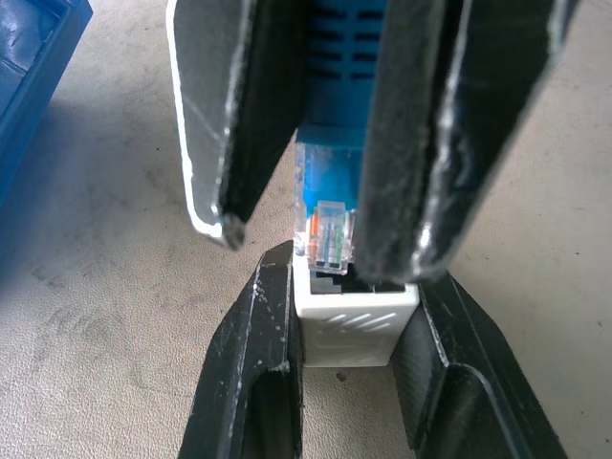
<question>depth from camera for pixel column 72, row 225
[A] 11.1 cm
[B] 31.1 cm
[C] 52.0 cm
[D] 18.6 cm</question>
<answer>A</answer>
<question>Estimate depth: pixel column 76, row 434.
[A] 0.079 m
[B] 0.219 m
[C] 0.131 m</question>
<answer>A</answer>
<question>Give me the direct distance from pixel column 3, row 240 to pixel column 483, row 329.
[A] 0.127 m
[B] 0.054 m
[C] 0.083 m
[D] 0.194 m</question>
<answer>A</answer>
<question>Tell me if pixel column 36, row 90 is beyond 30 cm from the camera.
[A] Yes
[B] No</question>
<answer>B</answer>
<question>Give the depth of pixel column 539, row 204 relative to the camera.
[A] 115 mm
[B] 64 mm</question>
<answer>A</answer>
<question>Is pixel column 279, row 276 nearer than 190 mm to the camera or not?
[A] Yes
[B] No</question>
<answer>A</answer>
